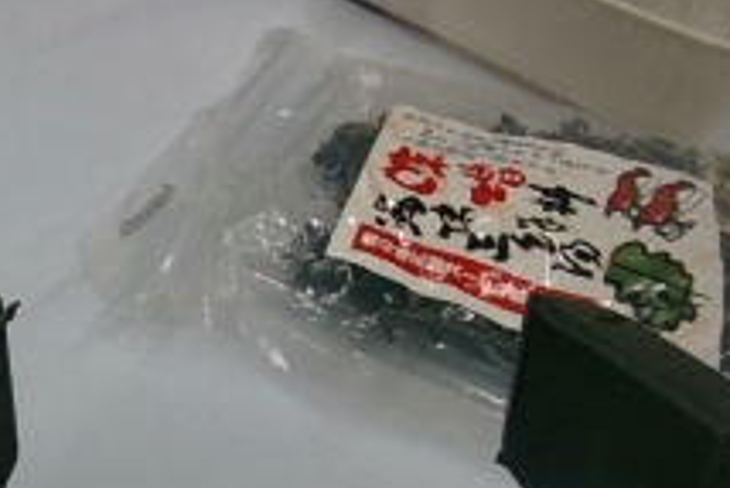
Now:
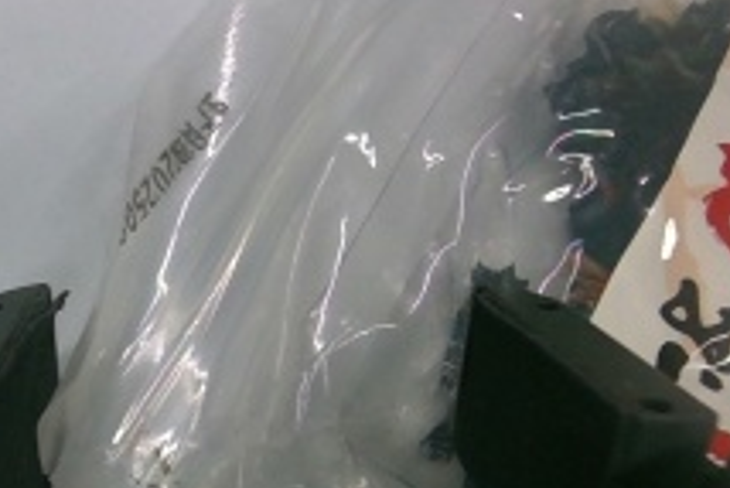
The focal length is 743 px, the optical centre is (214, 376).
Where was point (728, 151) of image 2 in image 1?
[391, 155]
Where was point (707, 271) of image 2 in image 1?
[388, 190]
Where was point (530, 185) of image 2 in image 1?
[315, 187]
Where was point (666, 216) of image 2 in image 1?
[364, 179]
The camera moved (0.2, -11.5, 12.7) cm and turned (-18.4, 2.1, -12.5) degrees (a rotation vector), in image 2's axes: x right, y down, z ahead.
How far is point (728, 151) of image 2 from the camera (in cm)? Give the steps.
Same point in image 1: (391, 155)
Lens distortion: small
Corrected for the turn = (391, 155) rotated by (18.4, -2.1, 12.5) degrees = (466, -86)
Disparity in x = 466 − 728 = -262 px
Pixels from centre = 466 − 214 = 252 px
Depth = (focal length × move right − pixels from centre × move ahead) / disparity = (743 × 0.2 − 252 × 12.7) / (-262) = (148.6 − 3200.4) / (-262) = -3051.8 / (-262) = 11.6 cm
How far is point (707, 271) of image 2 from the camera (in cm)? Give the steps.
Same point in image 1: (388, 190)
Lens distortion: small
Corrected for the turn = (388, 190) rotated by (18.4, -2.1, 12.5) degrees = (450, -43)
Disparity in y = -43 − 271 = -314 px
Pixels from centre = -43 − 376 = -419 px
Depth = (focal length × move down − pixels from centre × move ahead) / disparity = (743 × (-11.5) − (-419) × 12.7) / (-314) = (-8544.5 − (-5321.3)) / (-314) = -3223.2 / (-314) = 10.3 cm
